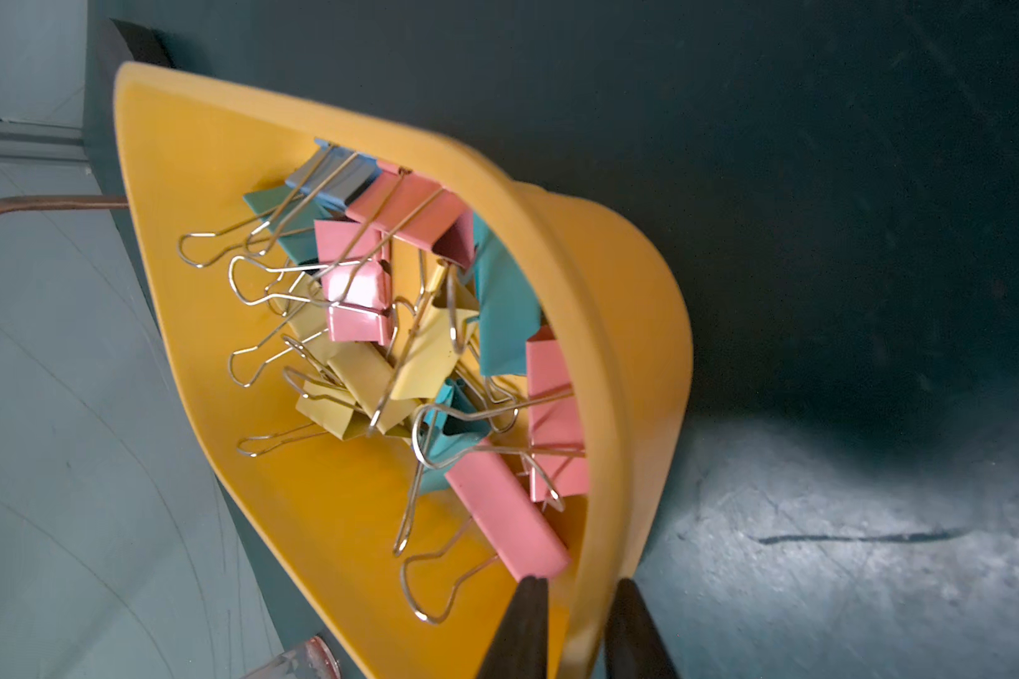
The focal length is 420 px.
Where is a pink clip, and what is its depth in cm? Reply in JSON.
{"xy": [531, 551], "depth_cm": 14.3}
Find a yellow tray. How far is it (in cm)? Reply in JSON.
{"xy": [212, 138], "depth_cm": 15.8}
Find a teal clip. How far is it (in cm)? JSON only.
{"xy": [511, 313], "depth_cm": 12.4}
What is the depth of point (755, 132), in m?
0.10
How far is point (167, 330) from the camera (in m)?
0.18
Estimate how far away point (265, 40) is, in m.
0.21
